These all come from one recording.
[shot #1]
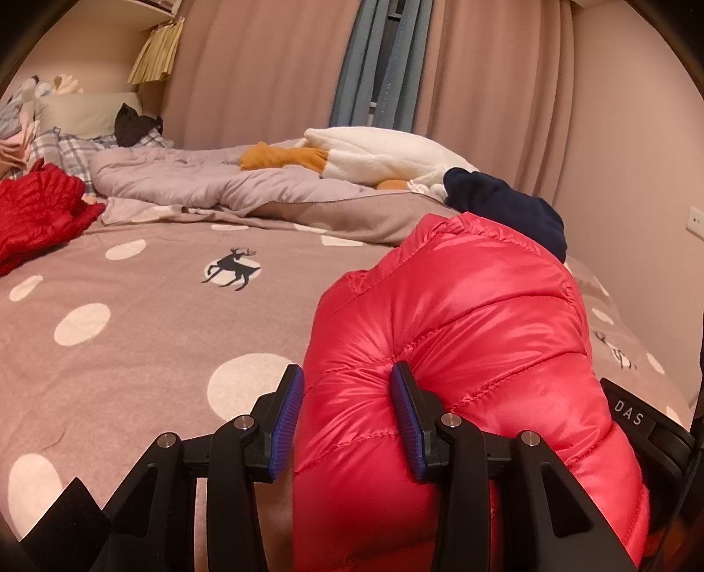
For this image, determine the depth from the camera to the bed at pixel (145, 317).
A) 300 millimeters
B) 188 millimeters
B
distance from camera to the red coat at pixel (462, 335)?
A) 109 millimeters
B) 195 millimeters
A
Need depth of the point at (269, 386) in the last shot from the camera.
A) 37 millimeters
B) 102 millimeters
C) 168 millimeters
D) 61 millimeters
C
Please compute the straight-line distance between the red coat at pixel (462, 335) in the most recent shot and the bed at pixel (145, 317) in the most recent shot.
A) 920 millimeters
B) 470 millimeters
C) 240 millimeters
C
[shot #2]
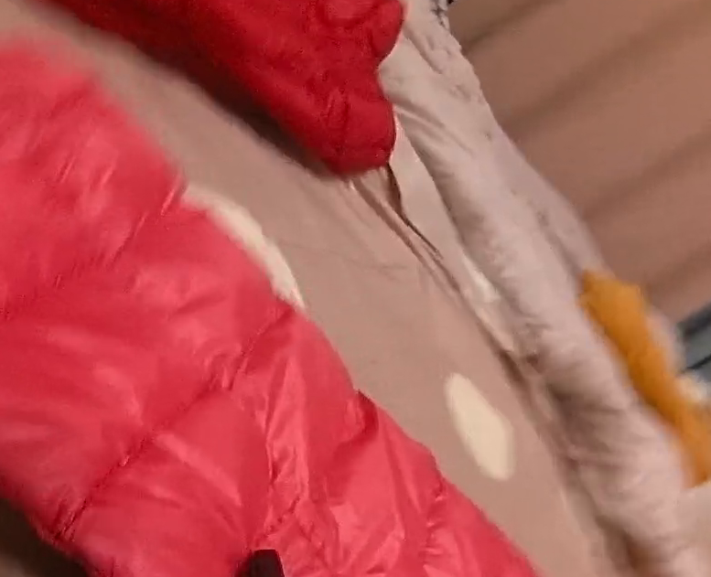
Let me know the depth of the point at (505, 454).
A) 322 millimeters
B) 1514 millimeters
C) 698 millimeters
A
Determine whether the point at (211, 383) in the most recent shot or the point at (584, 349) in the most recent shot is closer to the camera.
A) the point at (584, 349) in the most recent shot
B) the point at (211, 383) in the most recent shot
B
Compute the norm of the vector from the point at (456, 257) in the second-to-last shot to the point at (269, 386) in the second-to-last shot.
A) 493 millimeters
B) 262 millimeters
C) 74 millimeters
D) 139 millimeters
D
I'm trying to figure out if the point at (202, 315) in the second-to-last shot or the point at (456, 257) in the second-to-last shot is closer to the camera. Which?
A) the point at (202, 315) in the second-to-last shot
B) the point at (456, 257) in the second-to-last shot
B
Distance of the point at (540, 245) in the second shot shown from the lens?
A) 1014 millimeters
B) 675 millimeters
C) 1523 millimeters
B
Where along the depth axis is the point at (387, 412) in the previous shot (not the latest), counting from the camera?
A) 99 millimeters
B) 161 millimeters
A
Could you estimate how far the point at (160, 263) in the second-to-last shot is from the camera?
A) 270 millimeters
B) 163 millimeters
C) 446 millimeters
A
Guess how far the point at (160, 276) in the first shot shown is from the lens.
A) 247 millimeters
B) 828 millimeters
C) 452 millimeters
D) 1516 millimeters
A
